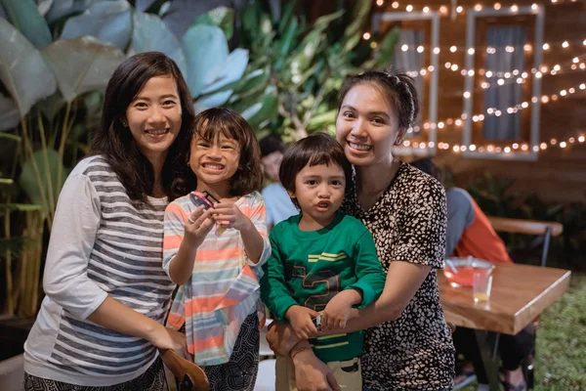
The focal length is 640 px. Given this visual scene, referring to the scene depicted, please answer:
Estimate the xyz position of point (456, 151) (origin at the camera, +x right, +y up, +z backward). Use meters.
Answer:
(1.87, 0.51, -7.37)

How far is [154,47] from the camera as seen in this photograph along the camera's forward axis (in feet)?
10.6

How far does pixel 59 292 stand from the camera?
1361 millimetres

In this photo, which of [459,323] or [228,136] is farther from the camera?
[459,323]

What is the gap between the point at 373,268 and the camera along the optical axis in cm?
144

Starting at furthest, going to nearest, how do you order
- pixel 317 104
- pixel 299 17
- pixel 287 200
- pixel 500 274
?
pixel 299 17 → pixel 317 104 → pixel 287 200 → pixel 500 274

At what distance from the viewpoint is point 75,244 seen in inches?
53.8

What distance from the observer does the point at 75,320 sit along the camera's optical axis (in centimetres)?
146

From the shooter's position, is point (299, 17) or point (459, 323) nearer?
point (459, 323)

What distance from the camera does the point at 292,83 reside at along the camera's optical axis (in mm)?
5621

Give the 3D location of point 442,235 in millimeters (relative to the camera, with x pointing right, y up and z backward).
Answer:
(343, -91, -1474)

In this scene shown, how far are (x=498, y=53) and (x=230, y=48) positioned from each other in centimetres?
319

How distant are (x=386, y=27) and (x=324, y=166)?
6493 mm

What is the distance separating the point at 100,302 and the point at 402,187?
2.38 ft

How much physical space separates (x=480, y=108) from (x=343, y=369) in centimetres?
629

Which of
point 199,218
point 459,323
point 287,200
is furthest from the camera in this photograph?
point 287,200

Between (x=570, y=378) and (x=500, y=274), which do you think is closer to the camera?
(x=500, y=274)

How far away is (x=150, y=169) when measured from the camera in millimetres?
1544

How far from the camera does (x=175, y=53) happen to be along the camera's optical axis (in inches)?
129

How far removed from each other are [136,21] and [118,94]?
1.78 metres

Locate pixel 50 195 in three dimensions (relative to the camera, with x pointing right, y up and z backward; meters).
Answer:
(-1.11, 0.00, -2.95)

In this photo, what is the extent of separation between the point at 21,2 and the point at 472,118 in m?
5.54

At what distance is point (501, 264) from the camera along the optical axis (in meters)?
3.08
